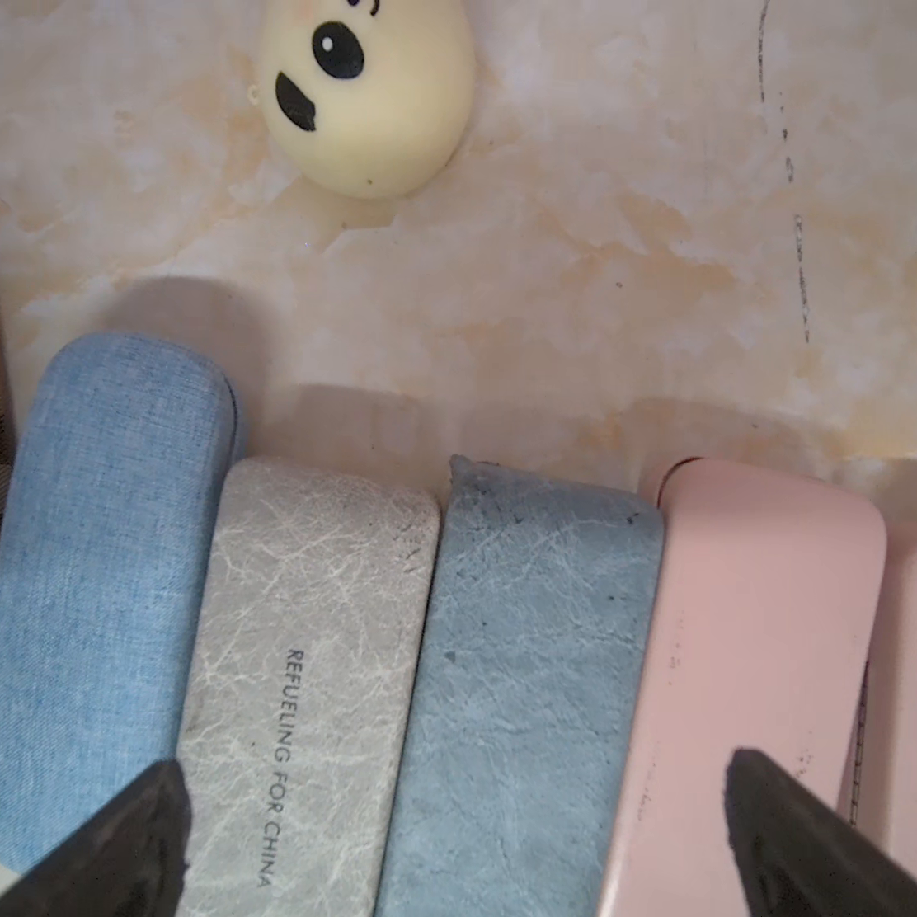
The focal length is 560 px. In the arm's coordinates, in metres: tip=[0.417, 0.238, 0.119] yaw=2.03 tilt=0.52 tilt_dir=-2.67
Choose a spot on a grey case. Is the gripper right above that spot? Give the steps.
Grey case: pixel (316, 653)
Going straight down, the gripper lands at: (452, 683)
Gap right in the picture ≈ -0.042 m
Gap up in the picture ≈ 0.007 m
Picture right, in the arm's axes = (cos(yaw), sin(yaw)) = (cos(2.03), sin(2.03)) = (-0.443, 0.896)
Picture up, in the arm's axes = (-sin(yaw), cos(yaw)) = (-0.896, -0.443)
Move = gap right × picture right + gap up × picture up = -0.042 × (-0.443, 0.896) + 0.007 × (-0.896, -0.443) = (0.012, -0.041) m
New position = tip + move = (0.417, 0.238) + (0.012, -0.041) = (0.429, 0.197) m
Length of the move = √(0.012² + (-0.041)²) = 0.043 m
Lined up (within 0.02 m)? 0.043 ≥ 0.02, so no
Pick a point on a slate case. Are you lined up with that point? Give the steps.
Slate case: pixel (518, 686)
Going straight down, the gripper lands at: (452, 683)
Gap right in the picture ≈ 0.020 m
Gap up in the picture ≈ -0.001 m
Picture right, in the arm's axes = (cos(yaw), sin(yaw)) = (cos(2.03), sin(2.03)) = (-0.443, 0.896)
Picture up, in the arm's axes = (-sin(yaw), cos(yaw)) = (-0.896, -0.443)
Move = gap right × picture right + gap up × picture up = 0.020 × (-0.443, 0.896) + (-0.001) × (-0.896, -0.443) = (-0.008, 0.018) m
New position = tip + move = (0.417, 0.238) + (-0.008, 0.018) = (0.409, 0.256) m
Length of the move = √((-0.008)² + 0.018²) = 0.01970 m
Lined up (within 0.02 m)? 0.01970 < 0.02, so yes
